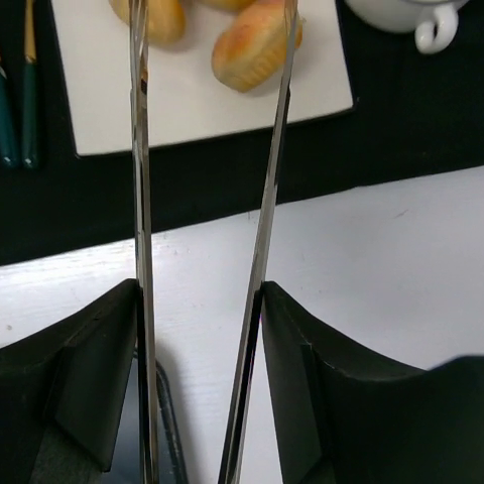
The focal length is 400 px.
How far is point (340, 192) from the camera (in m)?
0.307
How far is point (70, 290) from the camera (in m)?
0.329
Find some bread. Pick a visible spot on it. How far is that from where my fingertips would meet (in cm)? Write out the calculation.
Where the fingertips would meet: at (199, 290), depth ≈ 14.9 cm
Bread: at (249, 52), depth ≈ 25.5 cm
Forward = object depth - fingertip depth = 25.5 - 14.9 = 10.6 cm
Right of the fingertips ≈ 2.8 cm
Down from the fingertips ≈ -14.0 cm
Straight-line distance = sqrt(forward^2 + right^2 + down^2) = sqrt(10.6^2 + 2.8^2 + (-14.0)^2) = 17.8 cm
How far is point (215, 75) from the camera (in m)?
0.284
